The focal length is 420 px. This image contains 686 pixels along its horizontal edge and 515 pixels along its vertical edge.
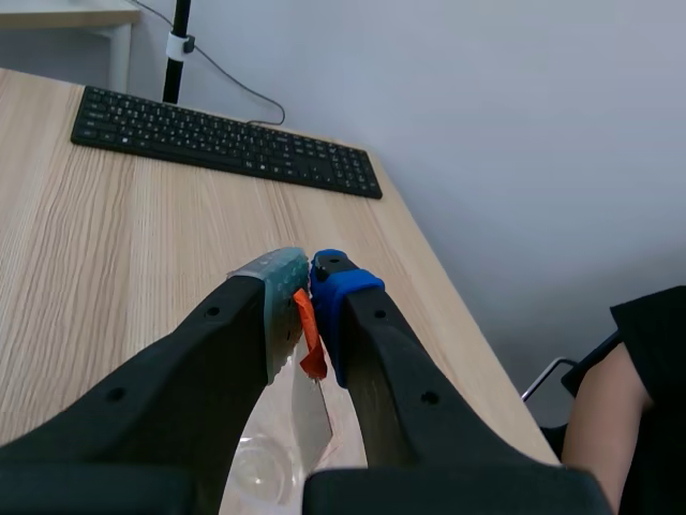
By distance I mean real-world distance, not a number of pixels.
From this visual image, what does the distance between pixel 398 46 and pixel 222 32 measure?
1.096 feet

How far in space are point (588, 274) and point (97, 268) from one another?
0.738 meters

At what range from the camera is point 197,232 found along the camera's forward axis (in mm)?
453

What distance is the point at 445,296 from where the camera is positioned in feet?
1.783

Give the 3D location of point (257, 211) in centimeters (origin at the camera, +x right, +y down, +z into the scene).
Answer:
(-11.3, -5.4, 51.7)

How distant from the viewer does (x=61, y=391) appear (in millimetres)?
291

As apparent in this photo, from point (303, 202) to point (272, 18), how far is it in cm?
37.4

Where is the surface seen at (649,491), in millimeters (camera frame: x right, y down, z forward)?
(359, 284, 497)

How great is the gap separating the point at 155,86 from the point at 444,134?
606mm

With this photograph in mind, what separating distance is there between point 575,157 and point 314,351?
0.672 meters

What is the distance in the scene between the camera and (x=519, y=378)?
894mm

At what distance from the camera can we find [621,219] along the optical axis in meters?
0.667

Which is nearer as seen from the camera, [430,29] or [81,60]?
[430,29]

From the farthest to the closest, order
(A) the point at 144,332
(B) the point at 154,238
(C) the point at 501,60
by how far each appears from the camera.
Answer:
(C) the point at 501,60, (B) the point at 154,238, (A) the point at 144,332

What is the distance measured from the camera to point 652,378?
21.17 inches

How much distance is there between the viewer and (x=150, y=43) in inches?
32.29

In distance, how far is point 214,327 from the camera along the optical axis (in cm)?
8.1

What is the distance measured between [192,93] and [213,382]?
2.923ft

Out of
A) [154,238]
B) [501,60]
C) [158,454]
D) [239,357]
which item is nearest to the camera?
[158,454]

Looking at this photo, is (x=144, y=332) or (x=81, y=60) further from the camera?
(x=81, y=60)

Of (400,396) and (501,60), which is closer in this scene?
(400,396)

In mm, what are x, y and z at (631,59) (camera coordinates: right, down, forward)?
(383, -266, 561)

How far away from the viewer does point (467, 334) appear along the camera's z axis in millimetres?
507
